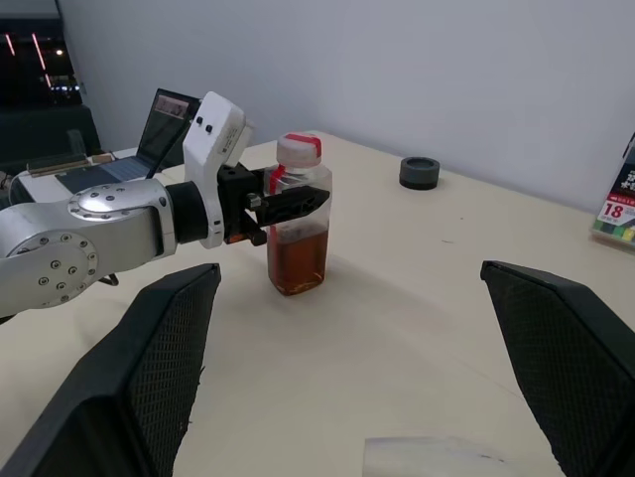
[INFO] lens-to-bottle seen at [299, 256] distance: 14.5 inches
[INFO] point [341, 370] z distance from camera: 12.7 inches
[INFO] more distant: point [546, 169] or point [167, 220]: point [546, 169]
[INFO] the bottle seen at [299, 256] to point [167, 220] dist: 5.2 inches
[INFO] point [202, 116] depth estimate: 11.4 inches
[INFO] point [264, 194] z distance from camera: 12.9 inches
